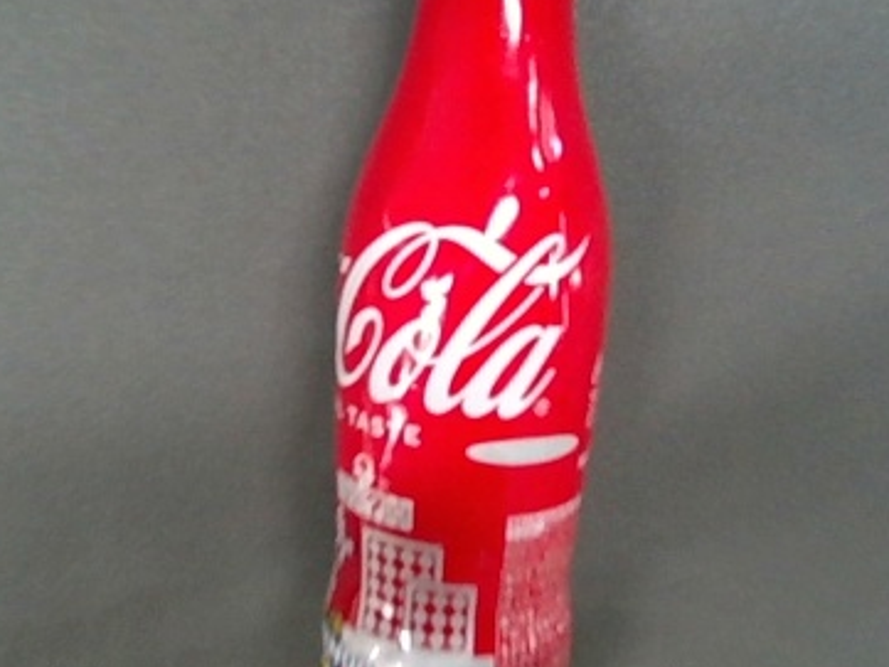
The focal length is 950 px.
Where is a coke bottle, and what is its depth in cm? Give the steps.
Pixel: (466, 365)
Edge pixels: (339, 299), (607, 311)
Apparent span = √((607 − 339)² + (311 − 299)²) = 268 px
Physical span ≈ 4.8 cm
Distance from the camera = focal length × physical span ÷ apparent span = 950 × 4.8 ÷ 268 = 17.0 cm
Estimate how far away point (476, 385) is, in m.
0.16
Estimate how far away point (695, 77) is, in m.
0.20
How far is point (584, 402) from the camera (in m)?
0.17
